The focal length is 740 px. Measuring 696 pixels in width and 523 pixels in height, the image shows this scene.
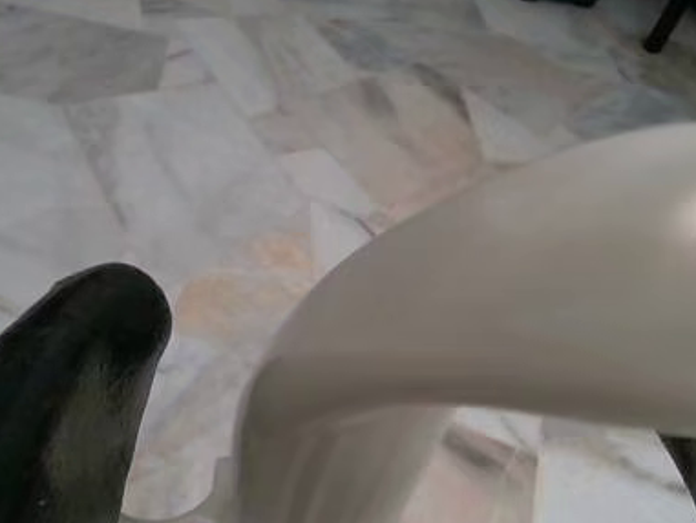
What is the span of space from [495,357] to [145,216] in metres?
1.061

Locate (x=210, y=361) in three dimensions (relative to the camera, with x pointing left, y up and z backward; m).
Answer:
(0.178, -0.128, -0.939)

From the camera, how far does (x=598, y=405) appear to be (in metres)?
0.079

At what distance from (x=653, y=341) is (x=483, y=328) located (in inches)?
0.66

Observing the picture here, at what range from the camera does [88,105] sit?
123.9 centimetres

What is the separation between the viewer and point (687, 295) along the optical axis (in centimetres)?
7.8

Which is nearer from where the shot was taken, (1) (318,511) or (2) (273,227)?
(1) (318,511)

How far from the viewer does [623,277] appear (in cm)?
8.0

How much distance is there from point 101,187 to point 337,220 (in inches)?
14.64

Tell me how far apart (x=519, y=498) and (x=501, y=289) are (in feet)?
2.968

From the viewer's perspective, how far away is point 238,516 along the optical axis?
0.104 metres

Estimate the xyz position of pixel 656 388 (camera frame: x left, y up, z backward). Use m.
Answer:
(-0.031, -0.013, -0.076)

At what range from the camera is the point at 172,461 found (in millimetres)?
831

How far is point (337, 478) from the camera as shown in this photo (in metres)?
0.091

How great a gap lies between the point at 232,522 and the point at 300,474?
23 millimetres

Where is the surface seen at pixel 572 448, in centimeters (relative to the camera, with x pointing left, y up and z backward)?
(-29.3, -24.7, -99.3)

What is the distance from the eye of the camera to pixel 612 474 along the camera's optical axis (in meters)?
0.980

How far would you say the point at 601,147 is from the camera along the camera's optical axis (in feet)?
0.296

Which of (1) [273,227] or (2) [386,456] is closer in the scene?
(2) [386,456]
